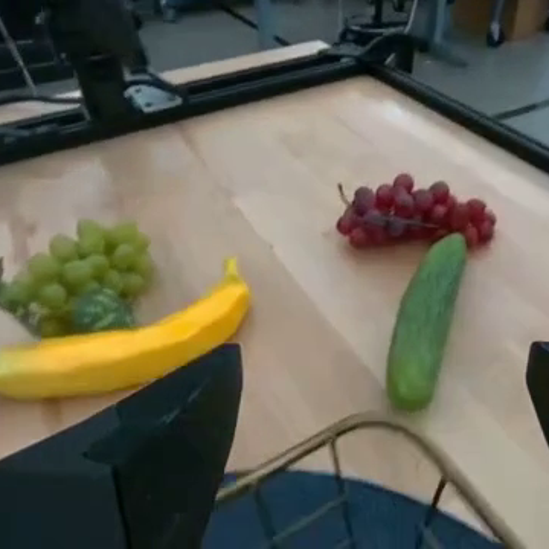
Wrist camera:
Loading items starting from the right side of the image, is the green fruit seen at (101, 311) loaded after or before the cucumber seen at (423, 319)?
after
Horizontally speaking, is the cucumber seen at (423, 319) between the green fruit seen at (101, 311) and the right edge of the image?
yes
